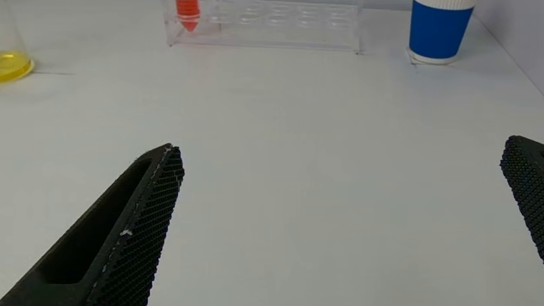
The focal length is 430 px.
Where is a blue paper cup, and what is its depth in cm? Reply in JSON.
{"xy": [444, 4], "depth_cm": 45.8}
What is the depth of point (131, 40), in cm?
52.9
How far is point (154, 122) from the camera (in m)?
0.389
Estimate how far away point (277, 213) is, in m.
0.305
